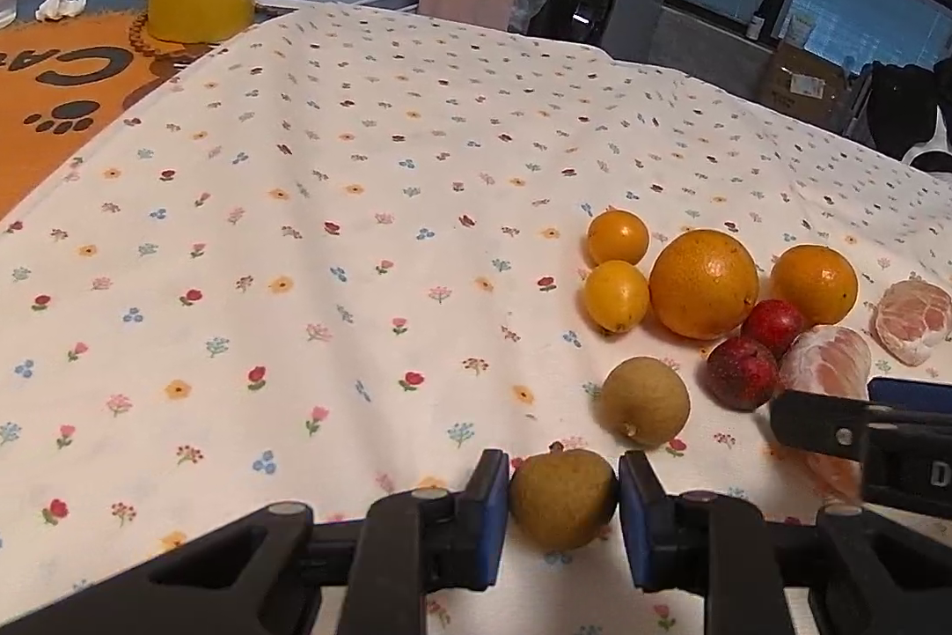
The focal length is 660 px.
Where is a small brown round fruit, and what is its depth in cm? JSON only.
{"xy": [644, 404], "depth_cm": 19.4}
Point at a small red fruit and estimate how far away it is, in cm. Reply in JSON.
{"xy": [742, 372], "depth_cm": 22.1}
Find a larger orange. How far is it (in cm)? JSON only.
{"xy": [703, 281], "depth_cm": 23.2}
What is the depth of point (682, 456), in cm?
20.5
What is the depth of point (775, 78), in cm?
233.3
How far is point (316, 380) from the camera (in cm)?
18.1
